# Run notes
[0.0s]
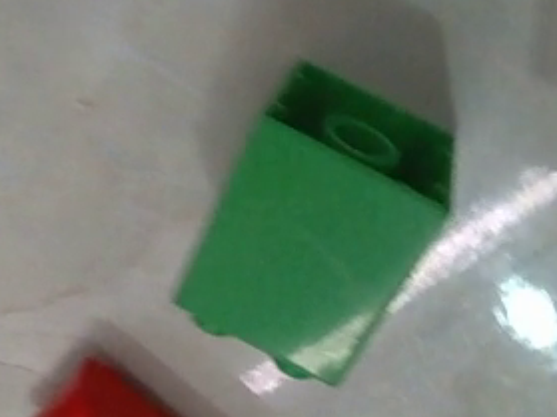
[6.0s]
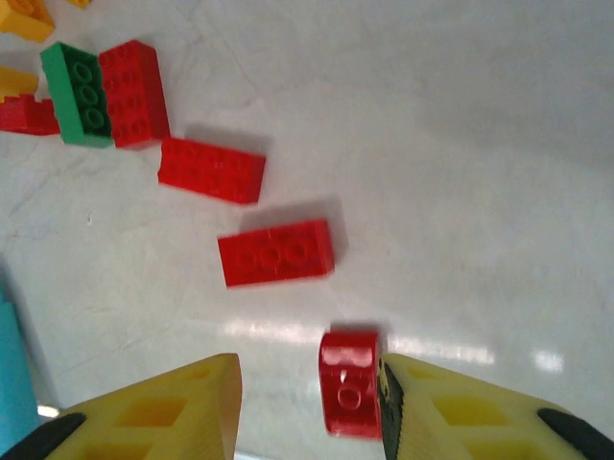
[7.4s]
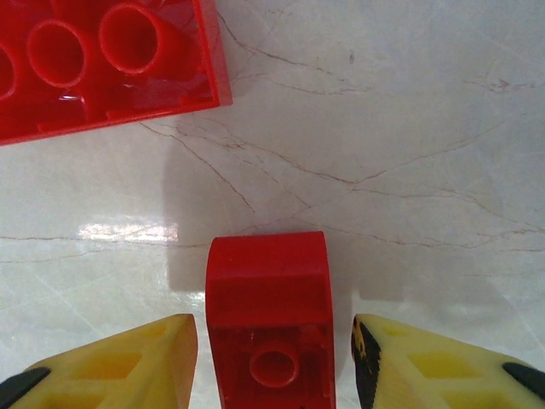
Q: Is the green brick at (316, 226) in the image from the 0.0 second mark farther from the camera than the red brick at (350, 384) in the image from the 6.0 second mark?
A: No.
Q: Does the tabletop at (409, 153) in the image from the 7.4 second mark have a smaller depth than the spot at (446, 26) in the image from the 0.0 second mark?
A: Yes.
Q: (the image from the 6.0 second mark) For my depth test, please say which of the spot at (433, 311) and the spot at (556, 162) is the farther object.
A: spot at (433, 311)
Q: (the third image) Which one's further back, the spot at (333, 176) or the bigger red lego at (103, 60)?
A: spot at (333, 176)
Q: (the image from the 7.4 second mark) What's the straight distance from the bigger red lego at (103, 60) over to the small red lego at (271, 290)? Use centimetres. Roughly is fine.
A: 7
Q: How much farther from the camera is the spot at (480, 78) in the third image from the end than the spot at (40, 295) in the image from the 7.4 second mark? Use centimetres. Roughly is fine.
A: 2
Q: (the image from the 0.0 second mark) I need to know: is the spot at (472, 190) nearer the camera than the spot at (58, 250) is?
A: Yes.
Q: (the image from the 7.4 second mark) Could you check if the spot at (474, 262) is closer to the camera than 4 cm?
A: No.
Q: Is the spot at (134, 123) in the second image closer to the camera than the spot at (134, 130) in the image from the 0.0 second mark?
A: No.
